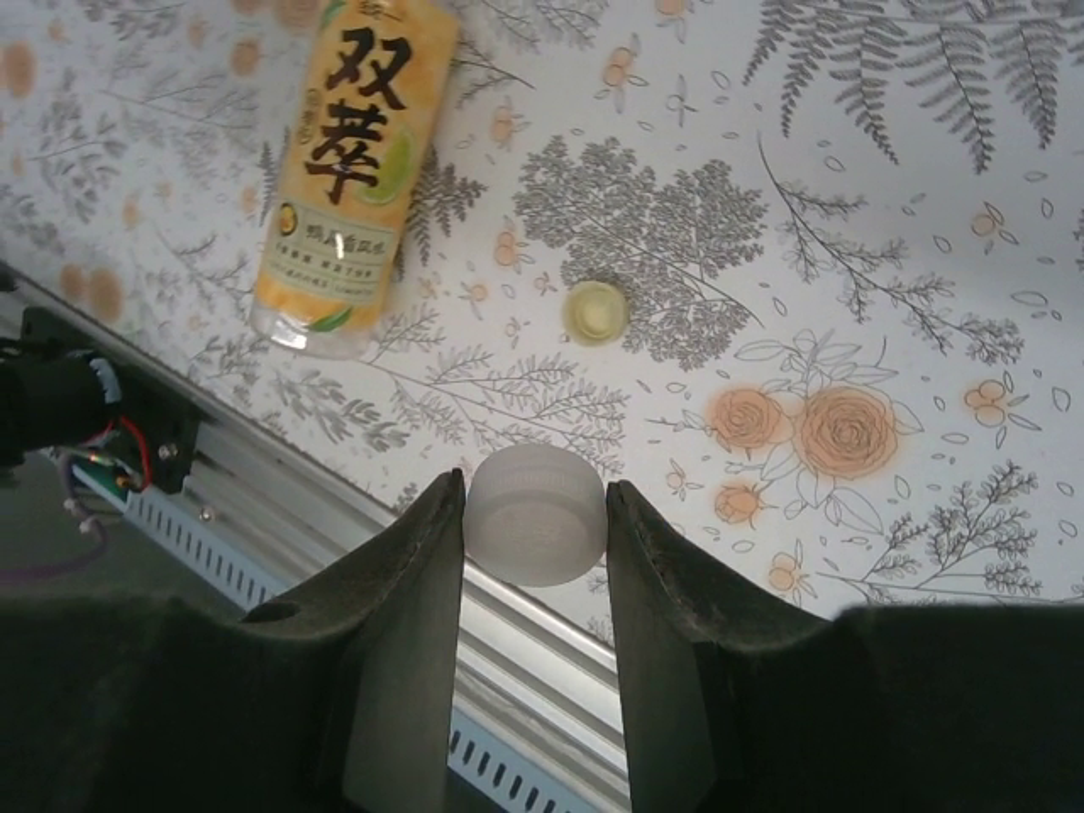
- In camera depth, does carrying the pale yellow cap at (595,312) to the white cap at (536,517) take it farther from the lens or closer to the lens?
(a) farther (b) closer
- (b)
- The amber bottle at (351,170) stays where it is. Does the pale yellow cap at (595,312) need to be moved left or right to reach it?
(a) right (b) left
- (b)
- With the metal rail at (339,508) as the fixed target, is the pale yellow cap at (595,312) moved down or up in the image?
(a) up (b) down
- (b)
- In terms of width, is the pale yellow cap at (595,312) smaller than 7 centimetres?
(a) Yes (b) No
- (a)
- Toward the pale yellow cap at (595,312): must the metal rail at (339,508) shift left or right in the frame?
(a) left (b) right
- (b)
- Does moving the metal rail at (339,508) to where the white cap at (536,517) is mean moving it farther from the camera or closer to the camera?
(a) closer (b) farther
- (a)
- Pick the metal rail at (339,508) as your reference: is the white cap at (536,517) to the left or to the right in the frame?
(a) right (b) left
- (a)
